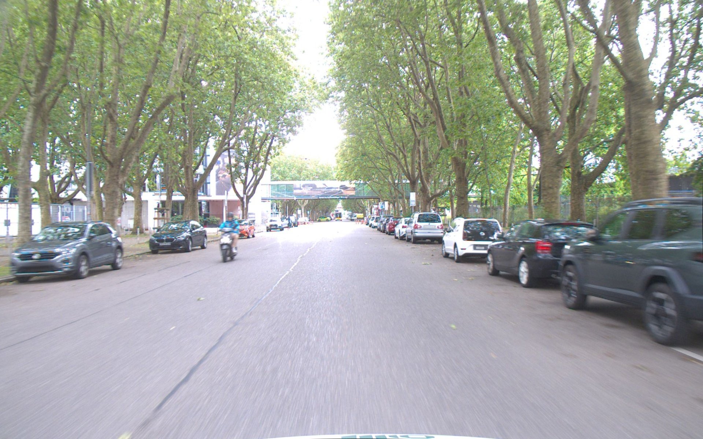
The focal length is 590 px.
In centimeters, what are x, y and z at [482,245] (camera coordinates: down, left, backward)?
(91, -410, -1938)

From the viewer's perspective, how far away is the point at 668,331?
23.3 feet

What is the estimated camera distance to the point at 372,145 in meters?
76.0

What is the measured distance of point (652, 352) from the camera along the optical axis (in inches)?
258

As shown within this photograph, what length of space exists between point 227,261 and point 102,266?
4.15 m

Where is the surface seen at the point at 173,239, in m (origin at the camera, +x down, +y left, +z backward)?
(0.99, 8.35, -26.81)

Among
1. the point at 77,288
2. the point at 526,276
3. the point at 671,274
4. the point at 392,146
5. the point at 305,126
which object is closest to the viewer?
the point at 671,274

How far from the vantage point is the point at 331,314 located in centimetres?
912

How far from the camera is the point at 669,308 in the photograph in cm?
702

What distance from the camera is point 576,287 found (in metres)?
9.69

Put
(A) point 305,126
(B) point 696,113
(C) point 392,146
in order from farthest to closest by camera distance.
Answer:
(C) point 392,146, (A) point 305,126, (B) point 696,113

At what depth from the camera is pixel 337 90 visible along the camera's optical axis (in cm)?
5229

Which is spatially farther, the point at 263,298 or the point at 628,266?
the point at 263,298

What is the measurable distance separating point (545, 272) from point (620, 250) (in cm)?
402

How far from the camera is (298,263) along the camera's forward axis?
18.6 metres

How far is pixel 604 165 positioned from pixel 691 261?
31351mm

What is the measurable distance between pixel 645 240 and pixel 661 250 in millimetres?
498

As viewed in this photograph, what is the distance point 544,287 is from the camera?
494 inches

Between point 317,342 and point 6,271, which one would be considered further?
point 6,271

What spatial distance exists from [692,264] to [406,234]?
105ft

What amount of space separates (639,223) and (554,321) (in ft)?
5.73

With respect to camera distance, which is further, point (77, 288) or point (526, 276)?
point (77, 288)

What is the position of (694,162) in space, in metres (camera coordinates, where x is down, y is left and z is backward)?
(-2.74, -18.10, -31.76)
